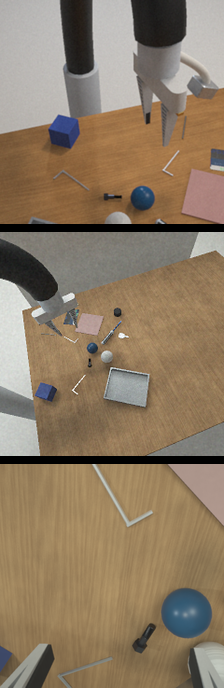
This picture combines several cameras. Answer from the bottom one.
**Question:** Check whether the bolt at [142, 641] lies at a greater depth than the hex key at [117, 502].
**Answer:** Yes

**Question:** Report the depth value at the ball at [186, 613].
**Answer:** 17.2 cm.

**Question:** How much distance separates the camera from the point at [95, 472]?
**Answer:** 17.0 cm or so.

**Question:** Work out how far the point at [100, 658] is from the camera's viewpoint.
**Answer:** Looks like 25.5 cm.

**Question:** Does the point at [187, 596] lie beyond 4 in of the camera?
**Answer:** Yes

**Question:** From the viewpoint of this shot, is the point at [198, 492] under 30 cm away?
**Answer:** Yes

